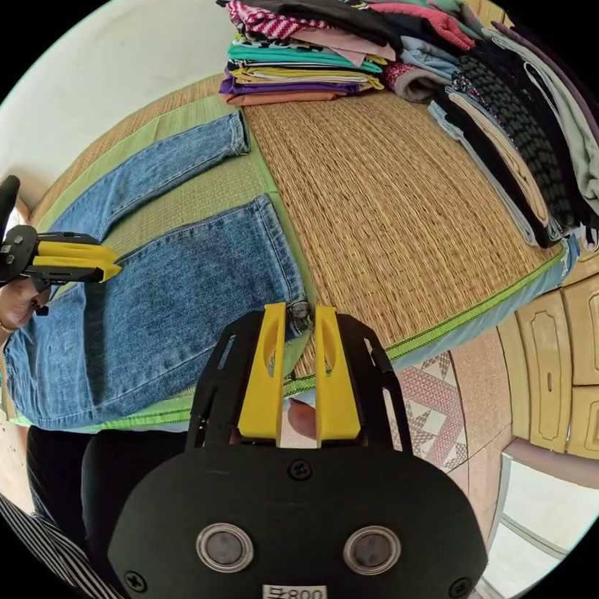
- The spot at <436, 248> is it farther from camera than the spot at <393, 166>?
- No.
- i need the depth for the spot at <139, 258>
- 0.234m.
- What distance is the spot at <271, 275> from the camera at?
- 0.217m.
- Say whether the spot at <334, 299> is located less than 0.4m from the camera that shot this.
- Yes.
